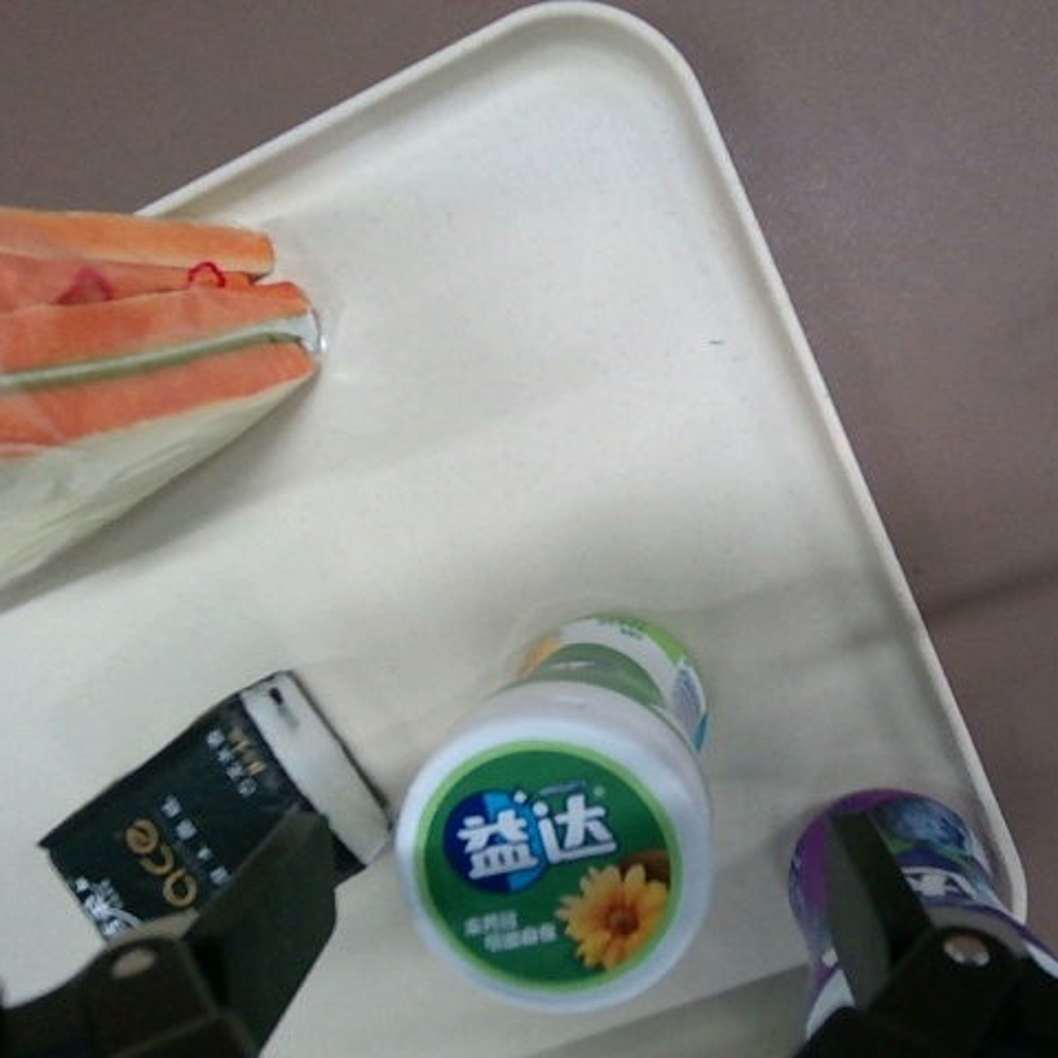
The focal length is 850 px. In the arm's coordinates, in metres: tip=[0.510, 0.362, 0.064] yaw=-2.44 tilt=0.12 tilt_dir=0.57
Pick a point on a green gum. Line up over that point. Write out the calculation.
Green gum: at (558, 847)
Where the gripper would land: (586, 822)
Offset right in the picture ≈ -0.002 m
Offset up in the picture ≈ 0.002 m
Picture right, in the arm's axes = (cos(yaw), sin(yaw)) = (cos(-2.44), sin(-2.44)) = (-0.764, -0.645)
Picture up, in the arm's axes = (-sin(yaw), cos(yaw)) = (0.645, -0.764)
Move = offset right * picture right + offset up * picture up = -0.002 * (-0.764, -0.645) + 0.002 * (0.645, -0.764) = (0.003, 0.000) m
Target = tip + move = (0.510, 0.362) + (0.003, 0.000) = (0.513, 0.362) m
Length of the move = sqrt(0.003^2 + 0.000^2) = 0.003 m
Lined up to begin with (within 0.02 m)? 0.003 < 0.02, so yes
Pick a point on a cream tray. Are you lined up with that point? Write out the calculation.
Cream tray: at (589, 397)
Where the gripper would land: (586, 822)
Offset right in the picture ≈ -0.010 m
Offset up in the picture ≈ 0.079 m
Picture right, in the arm's axes = (cos(yaw), sin(yaw)) = (cos(-2.44), sin(-2.44)) = (-0.764, -0.645)
Picture up, in the arm's axes = (-sin(yaw), cos(yaw)) = (0.645, -0.764)
Move = offset right * picture right + offset up * picture up = -0.010 * (-0.764, -0.645) + 0.079 * (0.645, -0.764) = (0.059, -0.054) m
Target = tip + move = (0.510, 0.362) + (0.059, -0.054) = (0.569, 0.308) m
Length of the move = sqrt(0.059^2 + (-0.054)^2) = 0.080 m
Lined up (within 0.02 m)? 0.080 >= 0.02, so no
